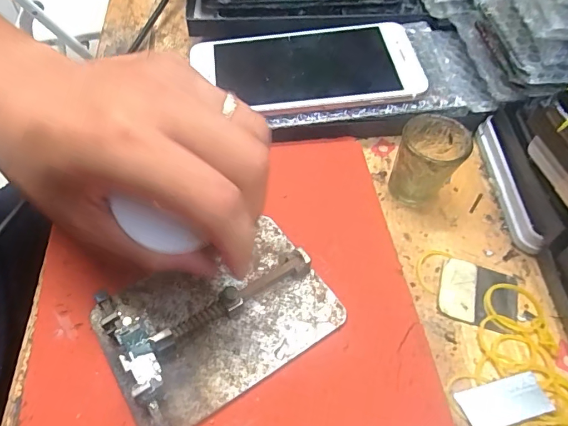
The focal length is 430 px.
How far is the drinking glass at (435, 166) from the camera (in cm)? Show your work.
Edges: (444, 116), (418, 207)
Physical span across the line of sight ≈ 5.6 cm
Span in the image = sqrt((444 - 418)^2 + (207 - 116)^2) = 95 px
Distance = focal length * physical span / span in the image = 430 * 5.6 / 95 = 25.3 cm
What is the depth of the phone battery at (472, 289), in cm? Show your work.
Edges: (437, 296), (517, 296)
Physical span across the line of sight ≈ 4.4 cm
Span in the image = 517 - 437 = 80 px
Distance = focal length * physical span / span in the image = 430 * 4.4 / 80 = 23.7 cm
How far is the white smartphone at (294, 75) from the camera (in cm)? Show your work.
Edges: (207, 81), (417, 58)
Physical span across the line of sight ≈ 14.7 cm
Span in the image = sqrt((417 - 207)^2 + (81 - 58)^2) = 211 px
Distance = focal length * physical span / span in the image = 430 * 14.7 / 211 = 30.0 cm
